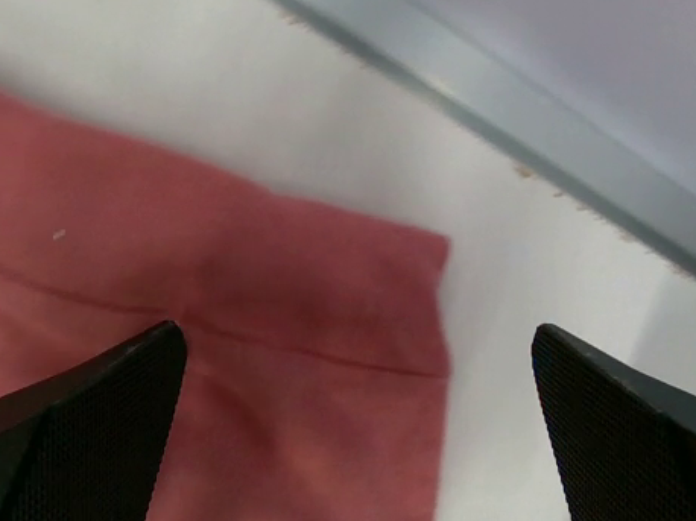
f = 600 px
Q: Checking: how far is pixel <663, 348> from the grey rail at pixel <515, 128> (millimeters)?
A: 98mm.
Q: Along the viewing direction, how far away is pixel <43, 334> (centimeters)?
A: 15.4cm.
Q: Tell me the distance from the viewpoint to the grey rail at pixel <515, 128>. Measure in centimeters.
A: 21.0cm.
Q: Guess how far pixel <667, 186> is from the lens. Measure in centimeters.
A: 23.5cm.
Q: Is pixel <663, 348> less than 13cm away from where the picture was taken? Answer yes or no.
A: No.
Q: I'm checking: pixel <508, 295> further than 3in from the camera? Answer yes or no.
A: Yes.
